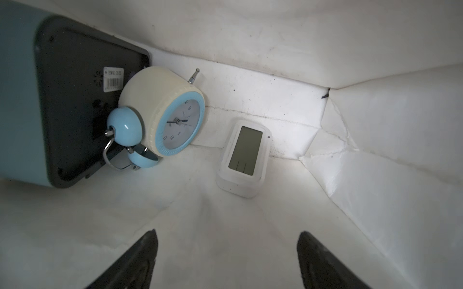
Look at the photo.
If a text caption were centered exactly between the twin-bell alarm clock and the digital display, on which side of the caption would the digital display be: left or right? Right.
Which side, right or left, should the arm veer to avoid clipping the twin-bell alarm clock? Right.
